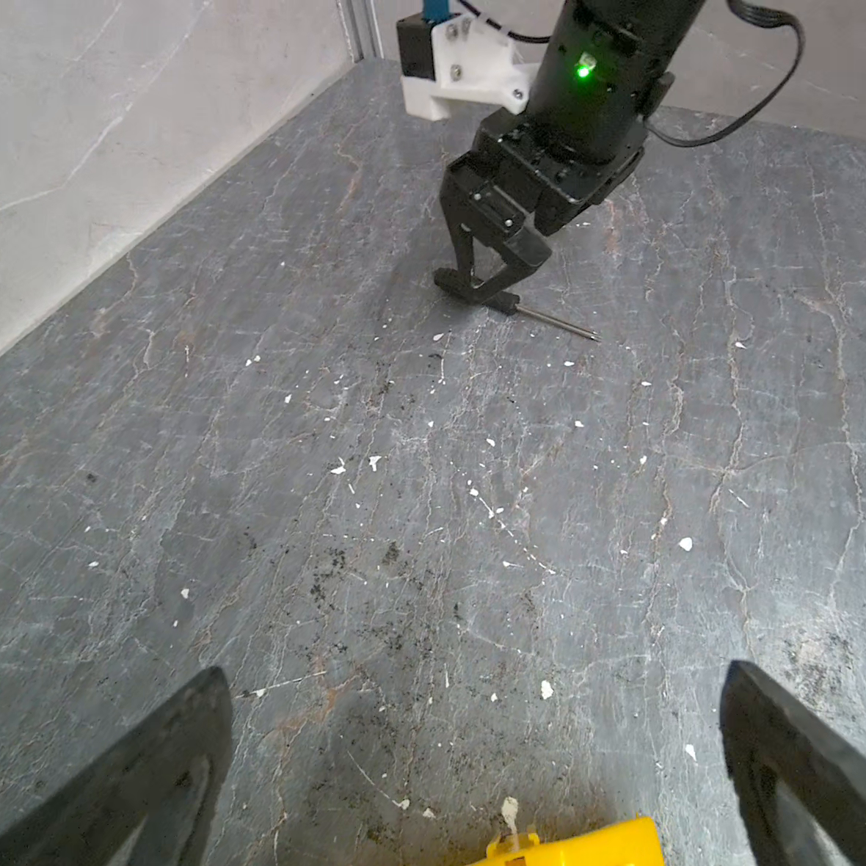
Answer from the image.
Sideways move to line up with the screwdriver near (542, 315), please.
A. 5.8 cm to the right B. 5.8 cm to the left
A. 5.8 cm to the right

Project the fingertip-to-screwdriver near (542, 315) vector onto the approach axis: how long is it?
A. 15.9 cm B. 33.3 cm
B. 33.3 cm

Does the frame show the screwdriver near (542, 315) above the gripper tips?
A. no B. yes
B. yes

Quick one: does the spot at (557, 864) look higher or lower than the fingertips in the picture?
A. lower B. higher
A. lower

